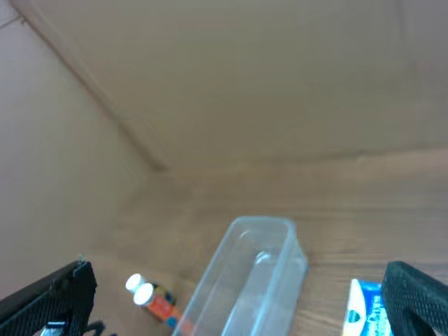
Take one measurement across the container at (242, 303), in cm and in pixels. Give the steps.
Physical size ≈ 15.6 cm
Edges: (207, 270), (297, 296)
Size in pixels = √((297 - 207)² + (296 - 270)²) = 94 px
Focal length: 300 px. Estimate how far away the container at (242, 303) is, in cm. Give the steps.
Depth = focal length × physical size / size in pixels = 300 × 15.6 / 94 = 49.8 cm
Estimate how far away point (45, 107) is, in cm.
88.0
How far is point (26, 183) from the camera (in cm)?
84.2
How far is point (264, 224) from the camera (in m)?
0.540
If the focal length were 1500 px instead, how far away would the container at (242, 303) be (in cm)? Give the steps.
Depth = focal length × physical size / size in pixels = 1500 × 15.6 / 94 = 248.9 cm
